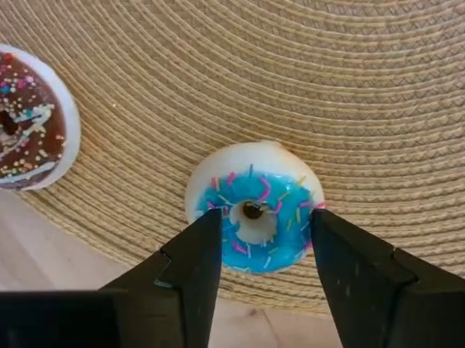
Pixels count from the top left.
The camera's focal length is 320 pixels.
(1) Reading the photo as a north-up map, which of the small blue-iced donut located at (252,180) or the chocolate donut located at (7,115) would you reach first when walking in from its northern edge?
Solution: the chocolate donut
(2) A point one quarter of the way from the chocolate donut located at (7,115) toward the small blue-iced donut located at (252,180) lies on which side of the chocolate donut located at (7,115), right or left?
Solution: right
(3) If the photo were flipped horizontally, which side would the chocolate donut located at (7,115) be on, left or right?
Solution: right
